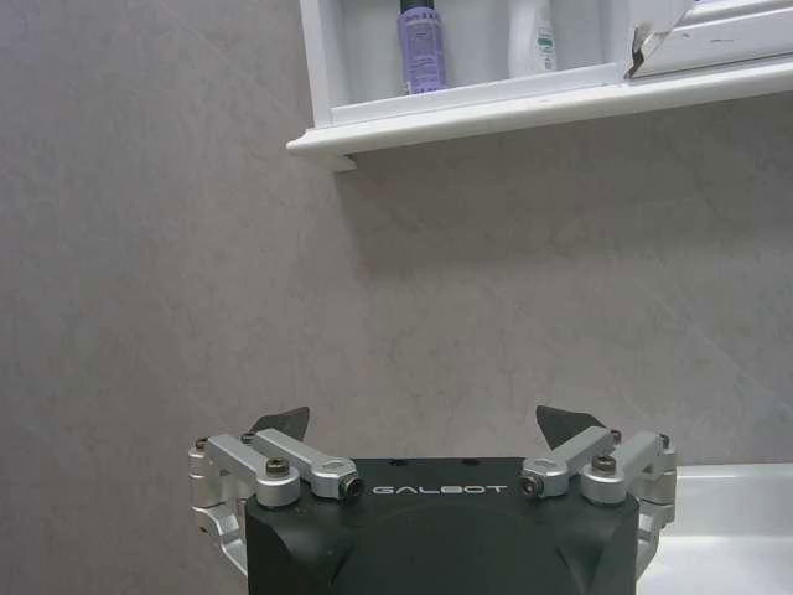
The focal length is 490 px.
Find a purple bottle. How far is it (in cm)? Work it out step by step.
Position in the image: (423, 65)
Opposite edges: (401, 47), (442, 44)
Span in the image = √((442 - 401)² + (47 - 44)²) = 41 px
True span ≈ 3.8 cm
Distance from the camera = focal length · true span / span in the image = 490 · 3.8 / 41 = 45.4 cm
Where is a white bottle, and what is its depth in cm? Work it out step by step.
Position in the image: (533, 44)
Opposite edges: (509, 39), (554, 39)
Span in the image = 554 - 509 = 45 px
True span ≈ 3.9 cm
Distance from the camera = focal length · true span / span in the image = 490 · 3.9 / 45 = 42.5 cm
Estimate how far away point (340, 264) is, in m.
0.547
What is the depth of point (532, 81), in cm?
40.0
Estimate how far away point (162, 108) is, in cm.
55.3
